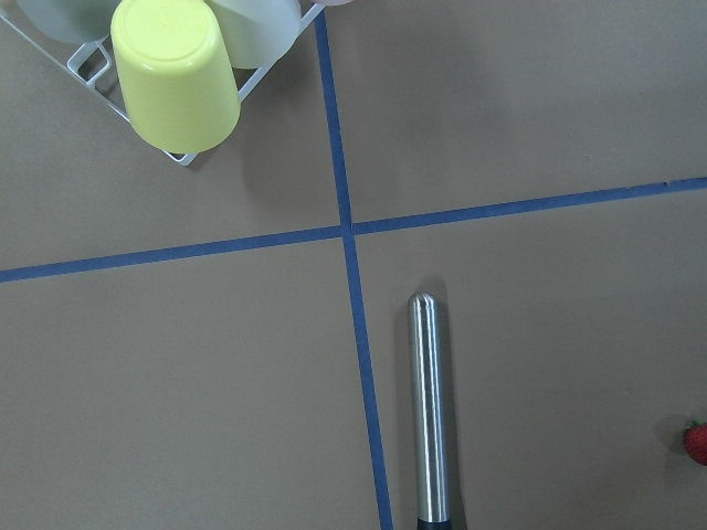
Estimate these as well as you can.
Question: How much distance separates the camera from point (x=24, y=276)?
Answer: 432 millimetres

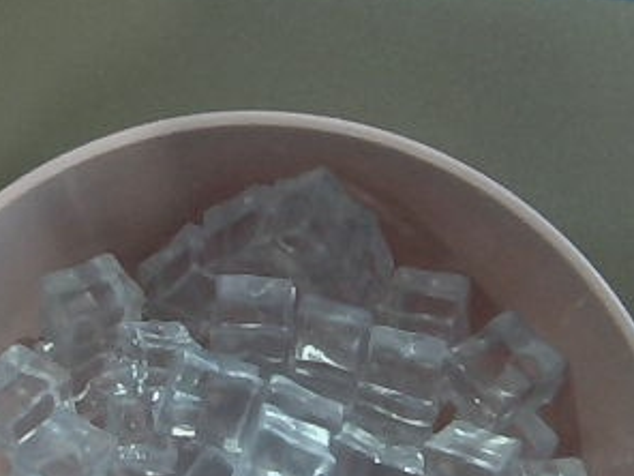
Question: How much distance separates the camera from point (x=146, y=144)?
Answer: 232 millimetres

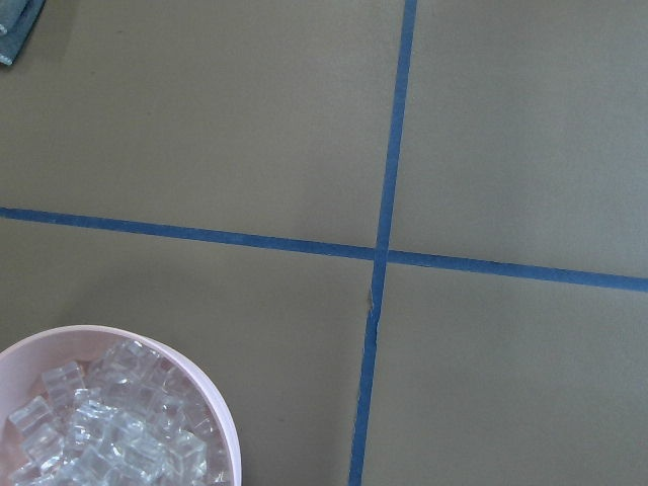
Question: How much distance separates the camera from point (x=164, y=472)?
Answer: 313 millimetres

